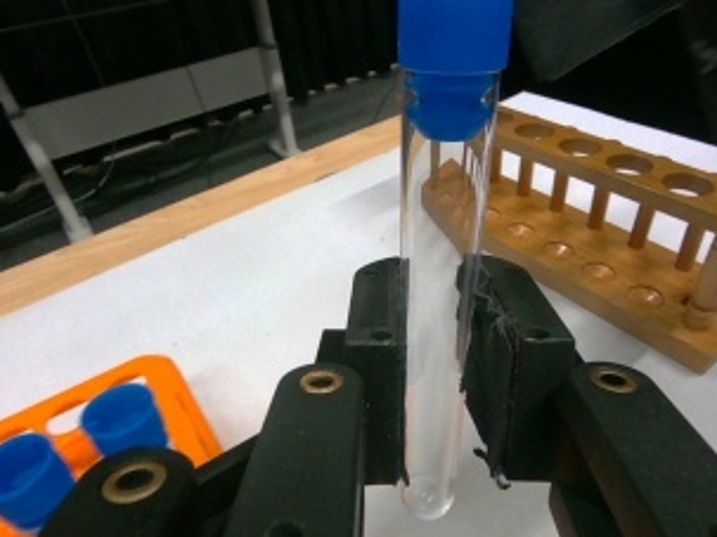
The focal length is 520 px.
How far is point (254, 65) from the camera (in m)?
1.704
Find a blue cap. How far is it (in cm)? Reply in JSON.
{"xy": [20, 481], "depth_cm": 10.8}
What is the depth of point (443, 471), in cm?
9.7
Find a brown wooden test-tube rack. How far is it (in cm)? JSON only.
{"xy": [675, 299], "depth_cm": 28.2}
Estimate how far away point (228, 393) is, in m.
0.273
